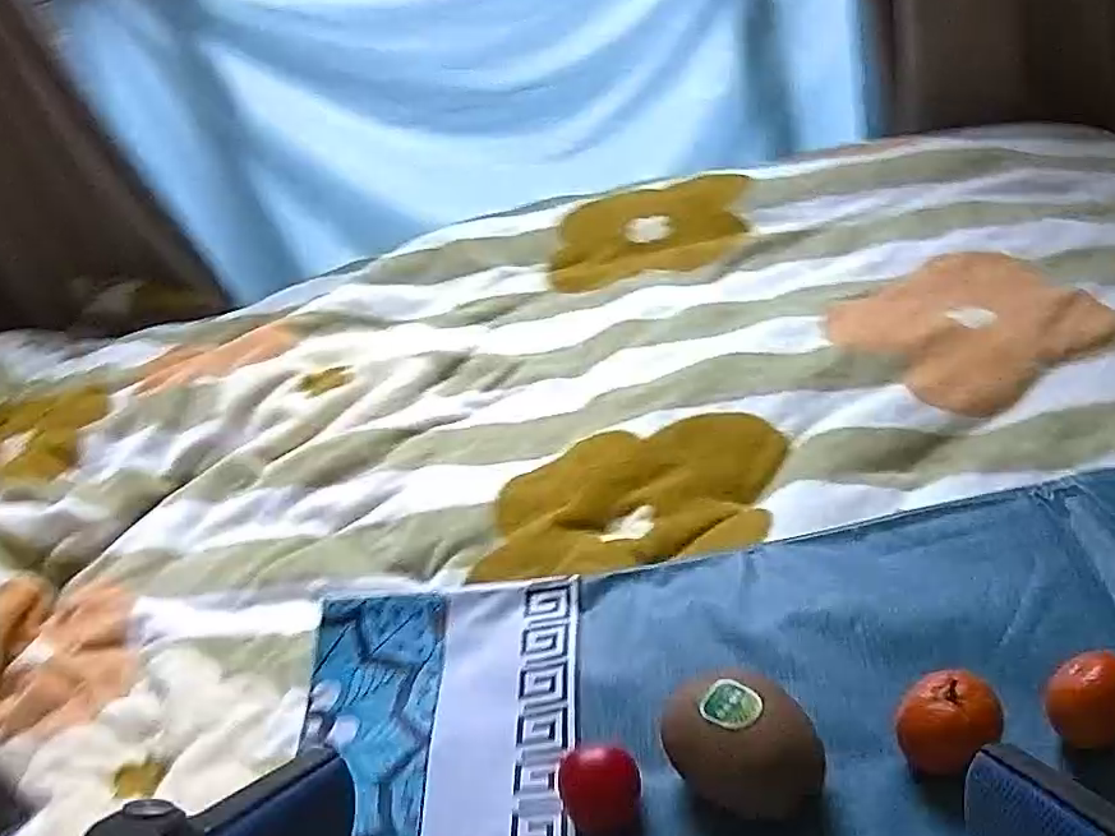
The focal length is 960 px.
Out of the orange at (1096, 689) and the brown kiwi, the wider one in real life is the brown kiwi.
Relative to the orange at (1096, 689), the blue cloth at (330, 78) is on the left in the image.
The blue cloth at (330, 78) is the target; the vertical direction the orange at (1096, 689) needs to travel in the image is up.
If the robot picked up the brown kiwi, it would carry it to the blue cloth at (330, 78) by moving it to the left in the frame.
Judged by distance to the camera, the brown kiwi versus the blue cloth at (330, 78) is closer.
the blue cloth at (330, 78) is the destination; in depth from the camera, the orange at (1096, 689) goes farther
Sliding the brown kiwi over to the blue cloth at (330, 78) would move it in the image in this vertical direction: up.
